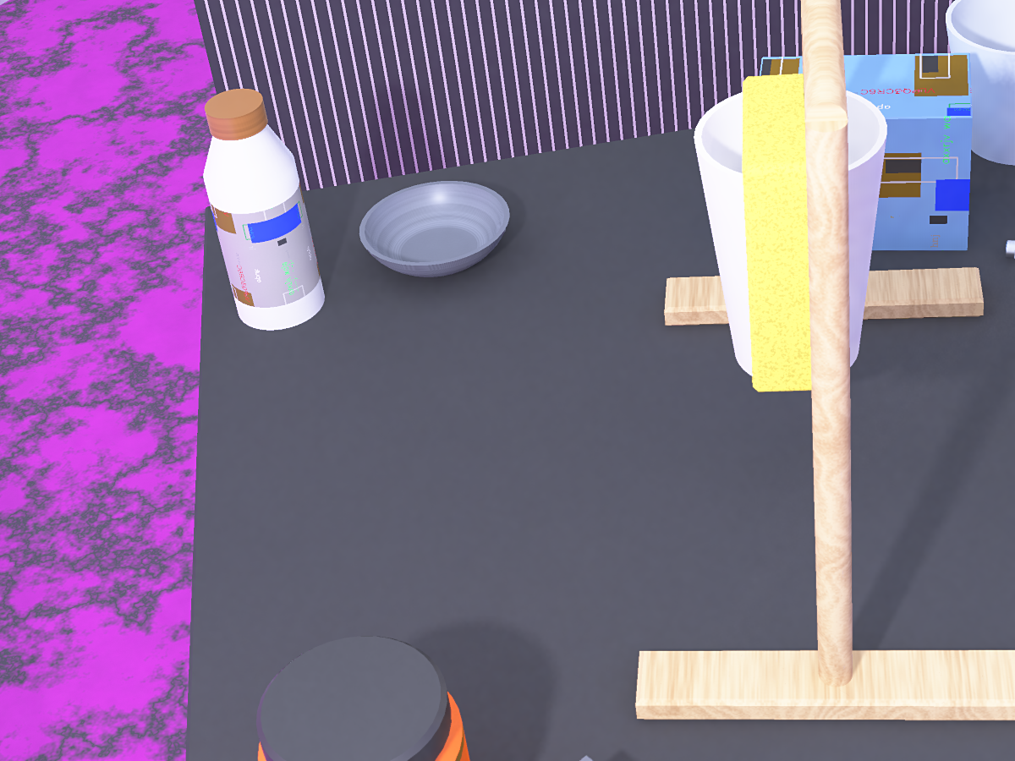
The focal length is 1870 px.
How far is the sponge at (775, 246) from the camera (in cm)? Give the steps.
Actual span ≈ 11.6 cm
Opposite edges: (771, 75), (779, 390)
Apparent span = sqrt((779 - 771)^2 + (390 - 75)^2) = 315 px
Depth = focal length * actual span / apparent span = 1870 * 11.6 / 315 = 68.9 cm
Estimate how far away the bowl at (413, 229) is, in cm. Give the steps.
Actual span ≈ 8.1 cm
Opposite edges: (359, 229), (505, 229)
Apparent span = 505 - 359 = 146 px
Depth = focal length * actual span / apparent span = 1870 * 8.1 / 146 = 103.7 cm
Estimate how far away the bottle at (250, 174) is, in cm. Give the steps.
Actual span ≈ 13.2 cm
Opposite edges: (230, 90), (287, 327)
Apparent span = sqrt((287 - 230)^2 + (327 - 90)^2) = 244 px
Depth = focal length * actual span / apparent span = 1870 * 13.2 / 244 = 101.2 cm
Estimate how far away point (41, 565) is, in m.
2.194
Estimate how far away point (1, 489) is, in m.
2.314
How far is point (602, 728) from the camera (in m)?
0.761
